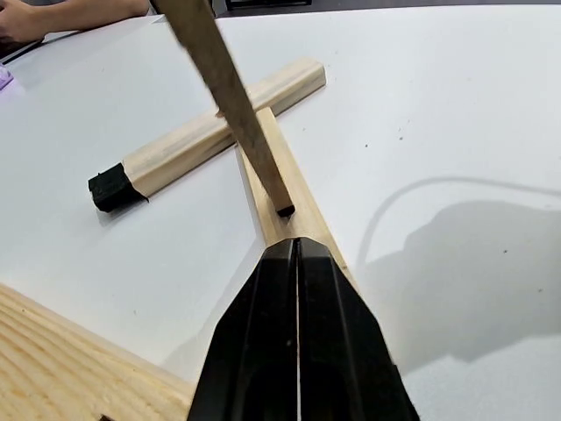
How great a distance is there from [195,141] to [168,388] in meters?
0.18

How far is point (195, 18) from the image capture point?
6.6cm

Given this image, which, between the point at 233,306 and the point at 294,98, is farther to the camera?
the point at 294,98

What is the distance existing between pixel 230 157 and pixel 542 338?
0.23m

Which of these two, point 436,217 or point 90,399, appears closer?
point 90,399

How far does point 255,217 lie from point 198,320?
0.245 feet

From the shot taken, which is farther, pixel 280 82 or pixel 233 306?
pixel 280 82

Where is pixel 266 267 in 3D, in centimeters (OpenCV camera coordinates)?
(-0.7, 1.1, 7.7)

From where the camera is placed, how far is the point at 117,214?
220mm

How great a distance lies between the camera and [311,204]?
0.16 meters

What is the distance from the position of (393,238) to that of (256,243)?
0.09 metres

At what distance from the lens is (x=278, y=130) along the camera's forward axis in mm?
215

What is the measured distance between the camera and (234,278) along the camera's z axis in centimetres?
16.1

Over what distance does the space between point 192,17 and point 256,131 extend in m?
0.03

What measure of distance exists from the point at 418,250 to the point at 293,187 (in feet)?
0.28

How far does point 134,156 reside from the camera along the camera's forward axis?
22.5 centimetres

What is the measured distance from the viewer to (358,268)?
152mm

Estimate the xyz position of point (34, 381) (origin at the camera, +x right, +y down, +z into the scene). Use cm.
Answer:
(-12.0, 7.3, 12.3)

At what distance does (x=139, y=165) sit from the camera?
0.22 meters

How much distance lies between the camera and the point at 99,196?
8.15 inches

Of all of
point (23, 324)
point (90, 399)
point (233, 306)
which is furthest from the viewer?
point (23, 324)

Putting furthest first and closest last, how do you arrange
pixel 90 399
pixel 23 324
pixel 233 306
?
pixel 23 324
pixel 90 399
pixel 233 306

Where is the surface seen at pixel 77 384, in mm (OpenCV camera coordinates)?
(-96, 71, 120)
